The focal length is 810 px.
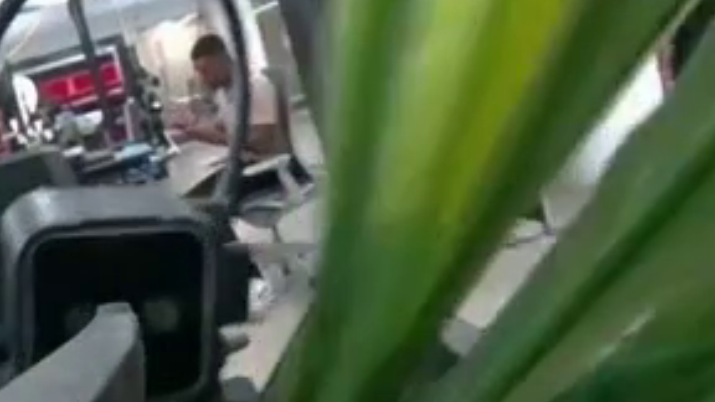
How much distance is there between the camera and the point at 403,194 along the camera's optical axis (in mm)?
73

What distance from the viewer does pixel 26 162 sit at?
0.23 m

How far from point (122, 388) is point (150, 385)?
0.10 metres

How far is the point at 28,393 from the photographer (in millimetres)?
74

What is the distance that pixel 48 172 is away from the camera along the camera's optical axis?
0.24 metres

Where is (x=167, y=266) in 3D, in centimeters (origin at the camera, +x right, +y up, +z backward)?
(-4.4, -1.5, -18.1)

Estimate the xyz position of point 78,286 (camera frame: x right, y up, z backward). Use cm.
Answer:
(-6.3, -1.9, -17.3)

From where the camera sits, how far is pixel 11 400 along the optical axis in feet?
0.23

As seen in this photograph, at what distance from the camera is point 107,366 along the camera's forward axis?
0.08 meters

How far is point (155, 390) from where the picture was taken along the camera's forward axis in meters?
0.18

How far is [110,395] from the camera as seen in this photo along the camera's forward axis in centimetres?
7.9

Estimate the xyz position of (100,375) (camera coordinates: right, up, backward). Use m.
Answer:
(-0.026, -0.018, -0.079)

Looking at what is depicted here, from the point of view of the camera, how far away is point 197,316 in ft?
0.61
